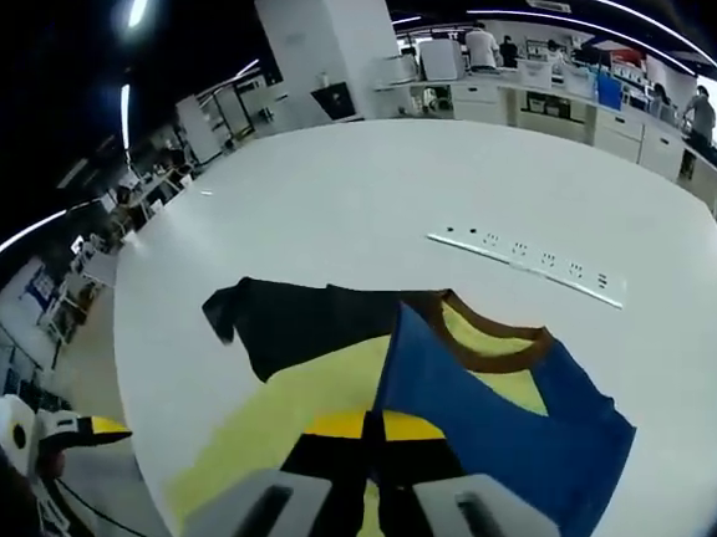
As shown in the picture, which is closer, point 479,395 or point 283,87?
point 479,395

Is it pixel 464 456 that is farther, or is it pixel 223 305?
pixel 223 305

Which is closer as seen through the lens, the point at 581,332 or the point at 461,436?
the point at 461,436

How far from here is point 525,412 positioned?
0.549 feet

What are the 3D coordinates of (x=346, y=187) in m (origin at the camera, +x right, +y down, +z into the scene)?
(-0.026, -0.179, 0.555)

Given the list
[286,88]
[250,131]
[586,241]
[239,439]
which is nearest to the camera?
[239,439]

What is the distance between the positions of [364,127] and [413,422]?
3.373 feet

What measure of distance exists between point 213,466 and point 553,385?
1.217ft

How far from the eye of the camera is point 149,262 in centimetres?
68.3

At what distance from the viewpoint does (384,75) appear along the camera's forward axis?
1.947m

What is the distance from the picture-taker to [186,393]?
0.938ft

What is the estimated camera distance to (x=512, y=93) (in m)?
1.684

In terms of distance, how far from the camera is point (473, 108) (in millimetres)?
1637

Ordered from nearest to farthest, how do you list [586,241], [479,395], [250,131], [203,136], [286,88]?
1. [479,395]
2. [586,241]
3. [286,88]
4. [203,136]
5. [250,131]

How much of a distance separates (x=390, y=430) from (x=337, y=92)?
265.7 cm

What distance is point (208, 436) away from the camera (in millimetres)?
232

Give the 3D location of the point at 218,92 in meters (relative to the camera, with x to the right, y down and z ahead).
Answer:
(-3.267, -4.173, 4.450)

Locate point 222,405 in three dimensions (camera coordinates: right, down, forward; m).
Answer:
(-0.172, 0.166, 0.261)

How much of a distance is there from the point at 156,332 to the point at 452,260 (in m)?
0.557

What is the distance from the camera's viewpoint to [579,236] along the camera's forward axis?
0.940 feet

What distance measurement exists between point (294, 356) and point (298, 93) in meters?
3.074

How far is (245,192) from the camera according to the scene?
0.760 m

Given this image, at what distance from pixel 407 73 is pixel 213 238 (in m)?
2.192
